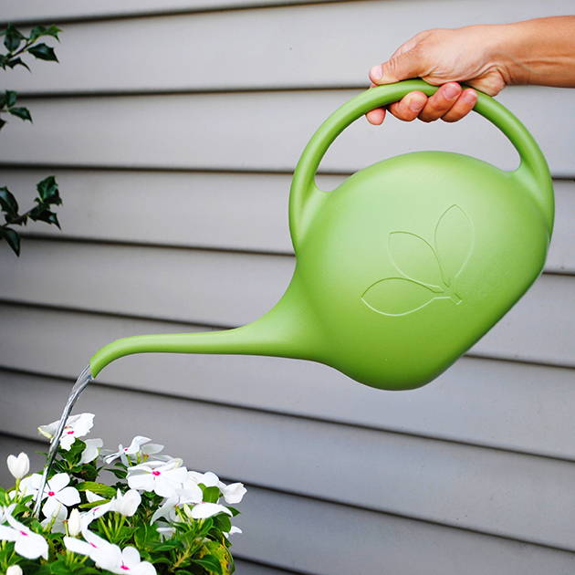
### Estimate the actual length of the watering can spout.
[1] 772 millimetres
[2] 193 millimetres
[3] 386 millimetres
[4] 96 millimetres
[2] 193 millimetres

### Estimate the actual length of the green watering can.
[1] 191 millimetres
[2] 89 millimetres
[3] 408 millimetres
[3] 408 millimetres

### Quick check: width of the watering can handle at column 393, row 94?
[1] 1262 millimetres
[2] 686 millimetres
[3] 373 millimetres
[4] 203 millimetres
[4] 203 millimetres

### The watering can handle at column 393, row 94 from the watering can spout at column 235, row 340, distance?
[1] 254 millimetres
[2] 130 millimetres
[1] 254 millimetres

